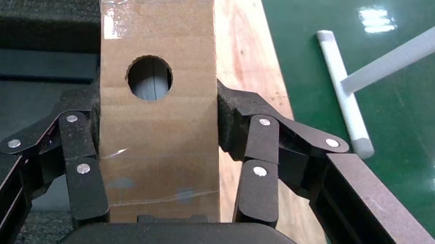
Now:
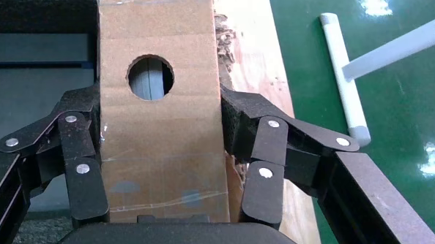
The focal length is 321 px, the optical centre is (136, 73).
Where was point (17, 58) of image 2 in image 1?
[36, 69]
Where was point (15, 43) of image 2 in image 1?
[34, 56]
